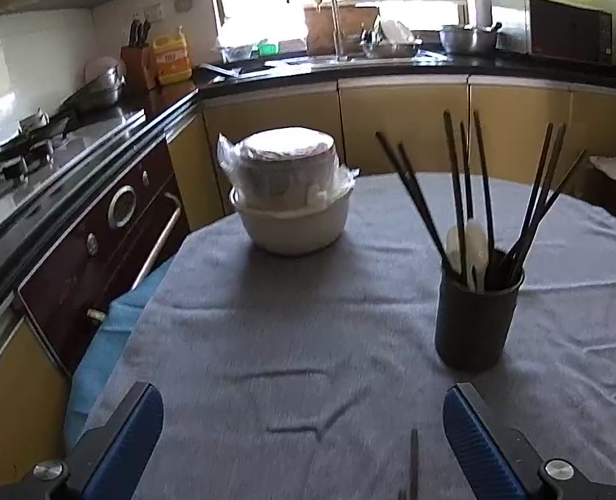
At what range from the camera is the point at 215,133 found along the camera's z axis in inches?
47.86

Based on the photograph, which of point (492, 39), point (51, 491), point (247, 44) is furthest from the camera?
point (247, 44)

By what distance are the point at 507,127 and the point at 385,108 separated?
433mm

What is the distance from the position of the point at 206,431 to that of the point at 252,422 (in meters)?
0.045

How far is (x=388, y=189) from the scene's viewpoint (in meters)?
0.744

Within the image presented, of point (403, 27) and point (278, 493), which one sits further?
point (403, 27)

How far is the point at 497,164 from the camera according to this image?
4.198ft

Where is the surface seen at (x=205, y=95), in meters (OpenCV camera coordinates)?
(-0.311, -0.478, 1.152)

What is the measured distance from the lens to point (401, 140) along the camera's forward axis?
1.241 metres

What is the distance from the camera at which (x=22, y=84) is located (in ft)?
3.280

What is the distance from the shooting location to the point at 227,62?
5.243ft

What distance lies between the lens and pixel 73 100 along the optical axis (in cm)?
119.3

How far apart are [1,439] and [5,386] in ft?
0.185

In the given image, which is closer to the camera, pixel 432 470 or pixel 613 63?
pixel 432 470

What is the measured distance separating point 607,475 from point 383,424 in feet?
0.717

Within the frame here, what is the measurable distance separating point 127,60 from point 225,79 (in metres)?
0.571

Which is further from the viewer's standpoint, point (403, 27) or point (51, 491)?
point (403, 27)

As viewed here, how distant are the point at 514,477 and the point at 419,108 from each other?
1.262 meters

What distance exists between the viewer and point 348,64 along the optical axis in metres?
1.171

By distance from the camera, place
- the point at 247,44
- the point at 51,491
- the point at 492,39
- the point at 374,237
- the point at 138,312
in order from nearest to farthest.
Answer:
the point at 51,491 < the point at 138,312 < the point at 374,237 < the point at 492,39 < the point at 247,44

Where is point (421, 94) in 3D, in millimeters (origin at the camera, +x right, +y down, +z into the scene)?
(352, -490, 1165)

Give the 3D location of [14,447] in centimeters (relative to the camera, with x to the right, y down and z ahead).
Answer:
(-30.3, 19.7, 29.6)

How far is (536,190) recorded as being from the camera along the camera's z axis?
0.324m
